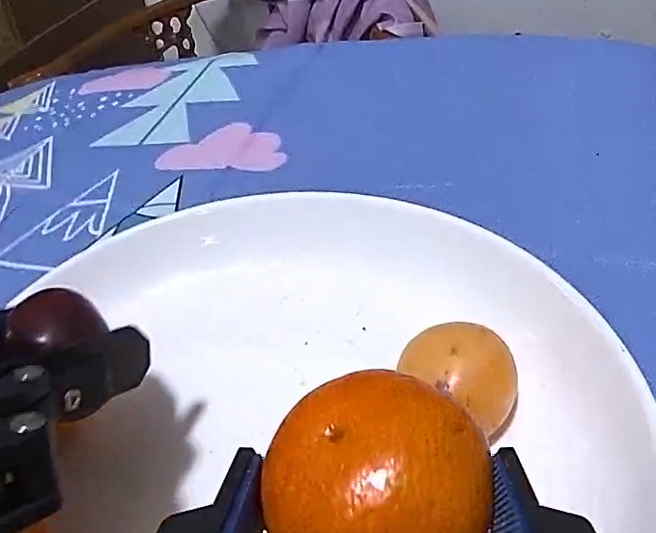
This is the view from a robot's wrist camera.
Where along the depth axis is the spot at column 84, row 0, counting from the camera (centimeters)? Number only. 112.8
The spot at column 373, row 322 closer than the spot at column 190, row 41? Yes.
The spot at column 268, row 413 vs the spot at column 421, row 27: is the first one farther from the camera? No.
